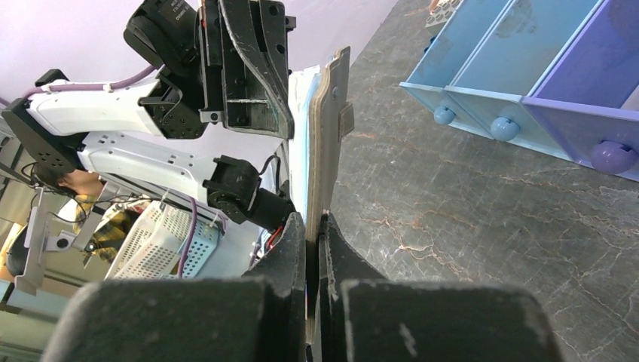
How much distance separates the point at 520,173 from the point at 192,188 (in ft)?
1.40

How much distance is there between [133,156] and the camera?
0.48 meters

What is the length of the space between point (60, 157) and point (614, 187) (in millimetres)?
613

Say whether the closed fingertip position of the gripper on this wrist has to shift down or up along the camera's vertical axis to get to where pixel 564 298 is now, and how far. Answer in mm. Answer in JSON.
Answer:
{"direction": "down", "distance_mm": 54}

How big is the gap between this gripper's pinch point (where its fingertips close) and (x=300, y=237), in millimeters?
41

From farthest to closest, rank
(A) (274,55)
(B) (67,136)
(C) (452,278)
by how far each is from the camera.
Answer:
(B) (67,136) → (C) (452,278) → (A) (274,55)

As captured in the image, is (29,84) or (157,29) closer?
(157,29)

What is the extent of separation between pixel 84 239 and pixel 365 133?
2.547 ft

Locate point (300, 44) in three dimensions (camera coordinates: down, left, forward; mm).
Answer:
(-311, 40, 732)

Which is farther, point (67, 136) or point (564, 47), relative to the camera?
point (67, 136)

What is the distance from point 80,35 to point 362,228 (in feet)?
2.22

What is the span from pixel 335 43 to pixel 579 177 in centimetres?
63.0

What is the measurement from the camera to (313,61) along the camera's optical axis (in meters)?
0.76

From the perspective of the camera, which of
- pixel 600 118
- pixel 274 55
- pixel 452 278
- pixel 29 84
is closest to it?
pixel 600 118

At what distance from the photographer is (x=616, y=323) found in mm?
172

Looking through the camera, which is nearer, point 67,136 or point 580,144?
point 580,144

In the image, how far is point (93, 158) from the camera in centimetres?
47.6

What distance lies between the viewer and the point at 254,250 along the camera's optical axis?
629 millimetres

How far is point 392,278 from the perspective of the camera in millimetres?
316

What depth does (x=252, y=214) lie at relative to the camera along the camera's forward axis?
0.54 metres

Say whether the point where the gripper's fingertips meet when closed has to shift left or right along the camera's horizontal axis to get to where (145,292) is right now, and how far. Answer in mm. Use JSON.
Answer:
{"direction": "left", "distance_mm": 16}

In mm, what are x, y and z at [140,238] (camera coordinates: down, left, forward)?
(181, 568, 1038)

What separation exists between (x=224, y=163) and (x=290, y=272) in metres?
0.46

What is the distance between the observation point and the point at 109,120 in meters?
0.41

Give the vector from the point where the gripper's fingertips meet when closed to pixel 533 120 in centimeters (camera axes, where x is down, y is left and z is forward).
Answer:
(-5.7, -14.1, 5.9)

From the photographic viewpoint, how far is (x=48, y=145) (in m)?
0.44

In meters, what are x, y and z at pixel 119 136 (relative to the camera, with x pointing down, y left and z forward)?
(-0.069, 0.300, 0.489)
